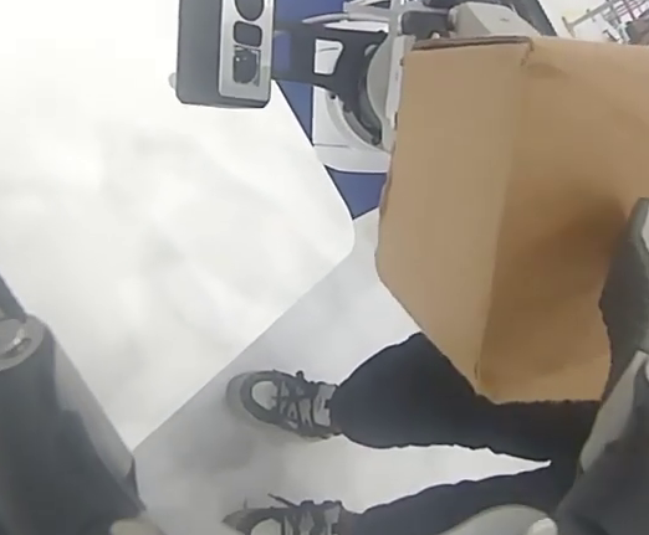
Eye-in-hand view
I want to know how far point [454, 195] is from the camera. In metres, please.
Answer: That's 0.150 metres.
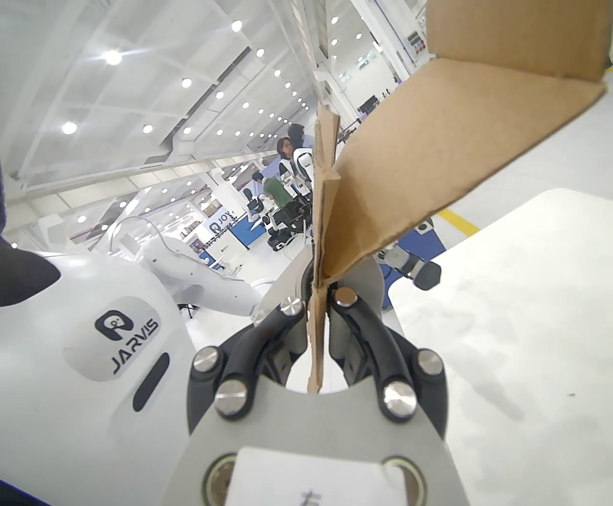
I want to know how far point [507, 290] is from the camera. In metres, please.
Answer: That's 0.517 metres.
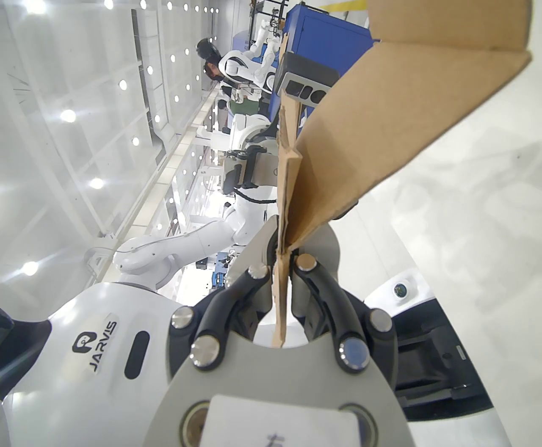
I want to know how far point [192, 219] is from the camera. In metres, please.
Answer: That's 5.594 metres.
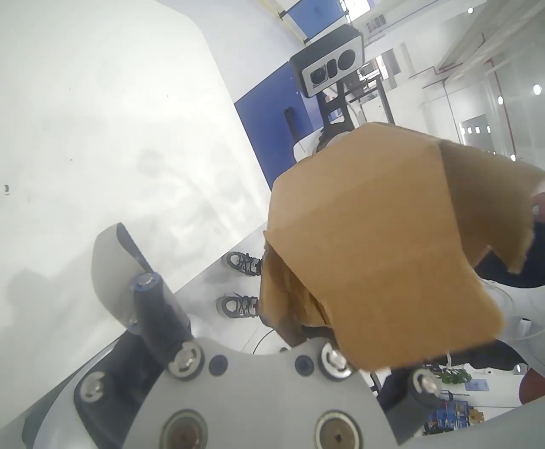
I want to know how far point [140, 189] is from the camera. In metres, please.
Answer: That's 0.316 metres.
